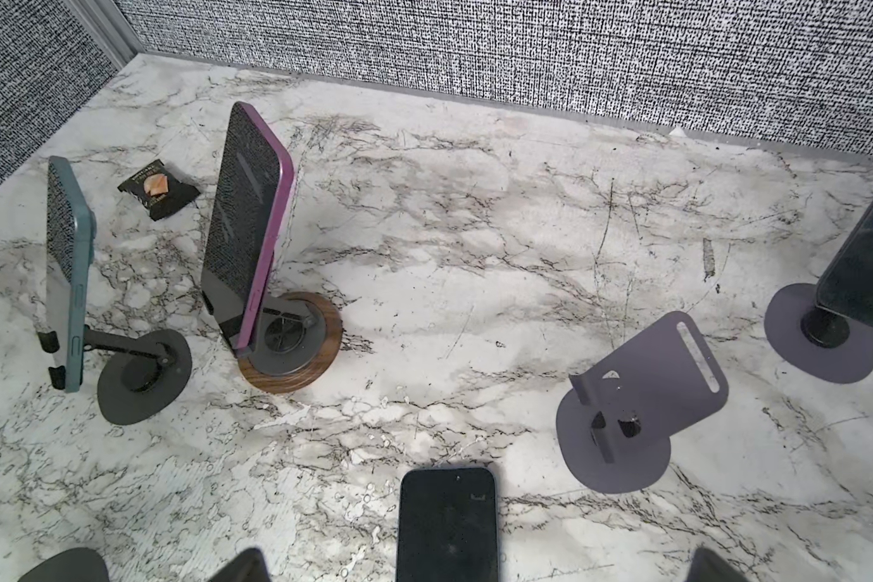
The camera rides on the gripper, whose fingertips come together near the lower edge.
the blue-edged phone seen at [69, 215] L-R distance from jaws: left 250 mm
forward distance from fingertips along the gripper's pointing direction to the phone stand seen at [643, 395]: 156 mm
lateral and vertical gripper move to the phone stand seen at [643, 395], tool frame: right 97 mm, down 59 mm
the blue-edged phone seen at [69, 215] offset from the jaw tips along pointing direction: 193 mm
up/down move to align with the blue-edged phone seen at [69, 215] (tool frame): up 34 mm
